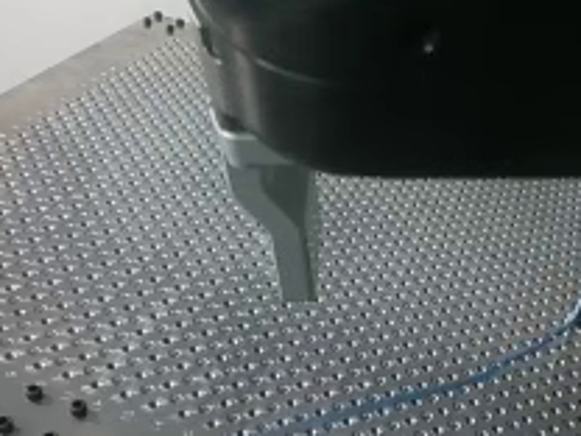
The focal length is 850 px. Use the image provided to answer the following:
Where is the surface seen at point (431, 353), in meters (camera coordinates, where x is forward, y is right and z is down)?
(0.640, 0.108, 0.104)

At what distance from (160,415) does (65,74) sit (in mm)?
517

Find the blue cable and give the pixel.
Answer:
(495,364)

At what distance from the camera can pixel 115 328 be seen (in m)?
0.614

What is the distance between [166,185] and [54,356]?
24.5cm

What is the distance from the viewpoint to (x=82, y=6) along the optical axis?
5.607 ft

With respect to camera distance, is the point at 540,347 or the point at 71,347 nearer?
the point at 71,347

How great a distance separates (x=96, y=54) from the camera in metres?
1.014

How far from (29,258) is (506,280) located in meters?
0.395

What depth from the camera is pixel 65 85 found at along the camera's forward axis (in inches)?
36.78

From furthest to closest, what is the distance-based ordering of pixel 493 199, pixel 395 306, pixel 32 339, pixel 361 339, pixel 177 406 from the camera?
pixel 493 199 > pixel 395 306 > pixel 361 339 > pixel 32 339 > pixel 177 406

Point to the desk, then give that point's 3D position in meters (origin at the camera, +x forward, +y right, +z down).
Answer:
[74, 269], at (0.667, -0.162, 0.040)

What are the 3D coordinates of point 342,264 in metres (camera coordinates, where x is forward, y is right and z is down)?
(0.726, 0.044, 0.039)

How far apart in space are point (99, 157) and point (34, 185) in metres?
0.075

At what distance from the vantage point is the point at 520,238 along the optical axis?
2.662ft

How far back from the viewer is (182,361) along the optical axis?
595 millimetres

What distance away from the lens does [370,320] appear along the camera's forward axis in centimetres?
66.5

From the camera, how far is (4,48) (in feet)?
5.994

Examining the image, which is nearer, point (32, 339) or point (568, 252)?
point (32, 339)
